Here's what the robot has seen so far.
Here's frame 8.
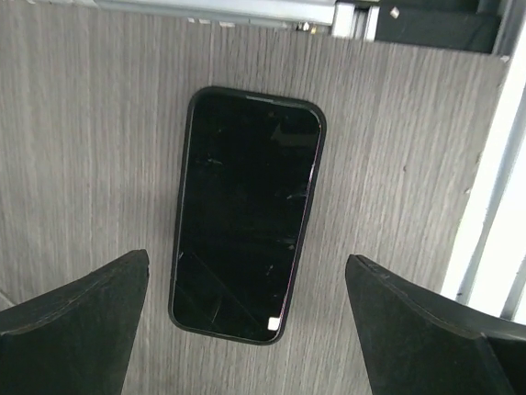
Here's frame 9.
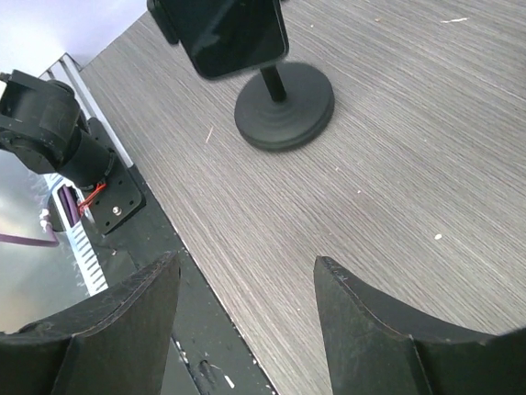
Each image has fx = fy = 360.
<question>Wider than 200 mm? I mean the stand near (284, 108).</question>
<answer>no</answer>
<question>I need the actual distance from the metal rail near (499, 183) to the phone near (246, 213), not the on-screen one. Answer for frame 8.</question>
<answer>around 144 mm</answer>
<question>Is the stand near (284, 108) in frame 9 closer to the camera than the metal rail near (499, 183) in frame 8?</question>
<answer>no</answer>
